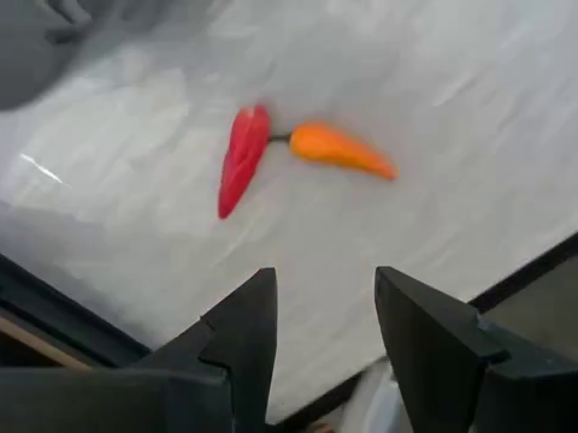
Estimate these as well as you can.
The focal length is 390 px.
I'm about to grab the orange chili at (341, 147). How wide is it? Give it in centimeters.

1.4cm

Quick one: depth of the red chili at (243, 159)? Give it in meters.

0.167m

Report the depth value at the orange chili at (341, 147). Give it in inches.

6.5in

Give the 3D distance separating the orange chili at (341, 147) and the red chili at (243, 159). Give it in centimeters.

4.2cm

